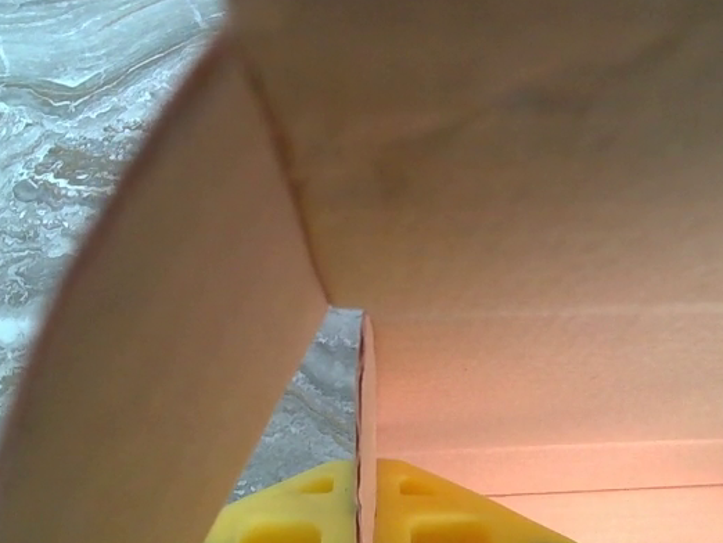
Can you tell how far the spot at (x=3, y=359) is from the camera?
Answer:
Approximately 8.0 inches.
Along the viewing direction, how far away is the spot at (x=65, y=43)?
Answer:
Approximately 11.9 inches.
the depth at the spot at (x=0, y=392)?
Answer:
Approximately 7.7 inches.
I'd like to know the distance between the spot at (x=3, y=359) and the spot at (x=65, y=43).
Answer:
Approximately 7.5 inches.
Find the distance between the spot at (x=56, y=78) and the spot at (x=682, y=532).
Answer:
Approximately 13.4 inches.
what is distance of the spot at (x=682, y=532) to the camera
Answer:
Approximately 6.5 inches.
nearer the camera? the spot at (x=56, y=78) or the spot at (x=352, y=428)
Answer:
The spot at (x=352, y=428).
